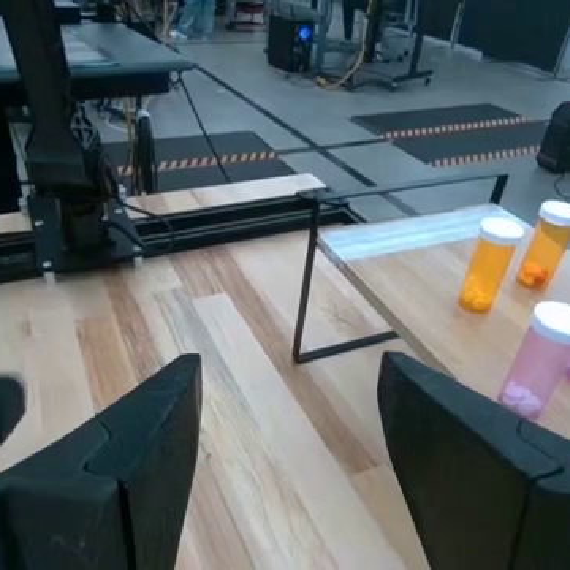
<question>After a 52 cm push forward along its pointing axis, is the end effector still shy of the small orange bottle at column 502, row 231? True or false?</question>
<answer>false</answer>
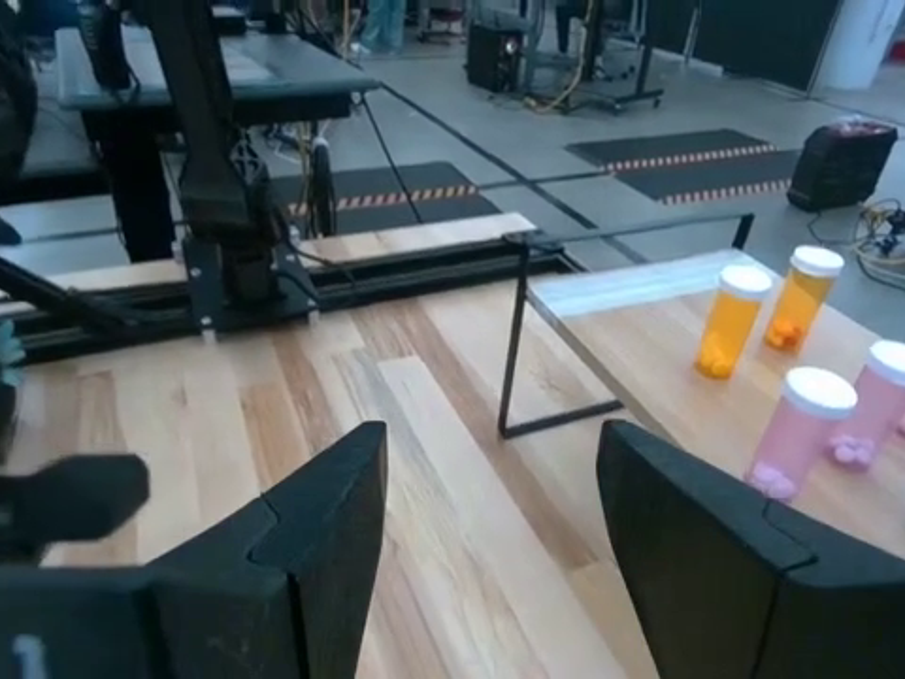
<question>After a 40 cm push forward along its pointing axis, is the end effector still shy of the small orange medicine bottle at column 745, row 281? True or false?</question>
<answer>false</answer>
